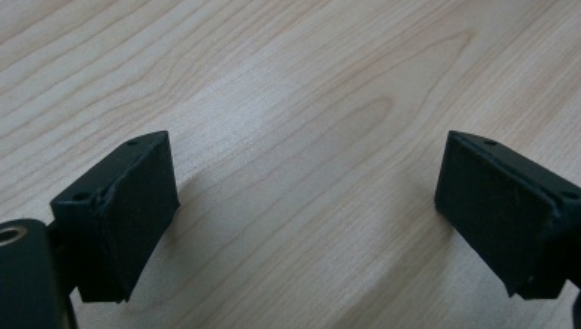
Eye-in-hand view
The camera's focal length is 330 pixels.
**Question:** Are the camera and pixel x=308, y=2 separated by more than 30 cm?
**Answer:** No

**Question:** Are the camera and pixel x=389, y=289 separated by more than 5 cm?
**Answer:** Yes

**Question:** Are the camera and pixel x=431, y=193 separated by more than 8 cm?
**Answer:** Yes

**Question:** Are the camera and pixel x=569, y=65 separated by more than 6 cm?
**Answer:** Yes

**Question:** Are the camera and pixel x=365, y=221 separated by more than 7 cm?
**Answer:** Yes

